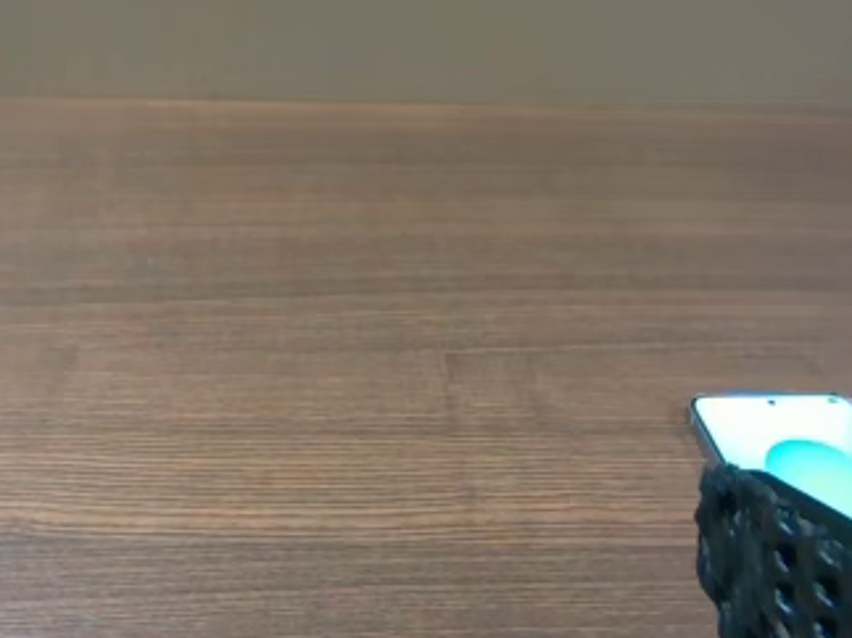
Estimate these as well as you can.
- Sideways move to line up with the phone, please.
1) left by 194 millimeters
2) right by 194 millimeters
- 2
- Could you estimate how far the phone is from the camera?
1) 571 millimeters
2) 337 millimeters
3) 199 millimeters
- 2
